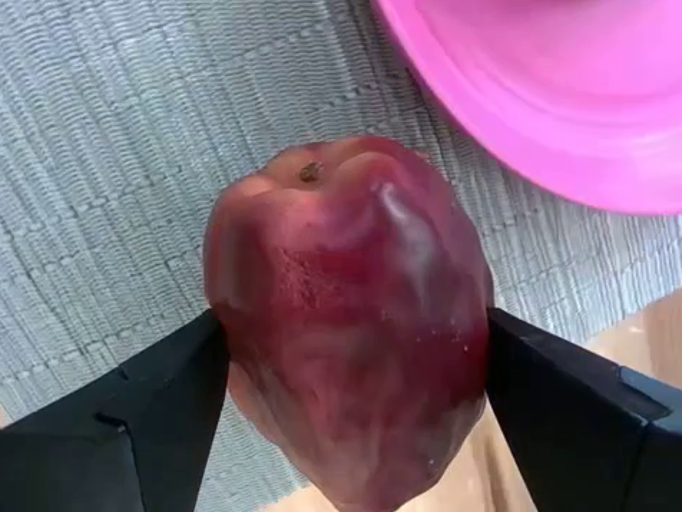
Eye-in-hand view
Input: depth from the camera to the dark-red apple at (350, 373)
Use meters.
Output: 0.083 meters
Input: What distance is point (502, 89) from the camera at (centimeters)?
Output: 12.9 centimeters
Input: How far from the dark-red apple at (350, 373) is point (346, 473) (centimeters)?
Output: 2.3 centimeters
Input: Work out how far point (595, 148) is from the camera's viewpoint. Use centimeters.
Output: 13.7 centimeters
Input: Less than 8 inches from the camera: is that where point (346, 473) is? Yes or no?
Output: yes
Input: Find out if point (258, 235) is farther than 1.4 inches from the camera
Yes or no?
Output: yes
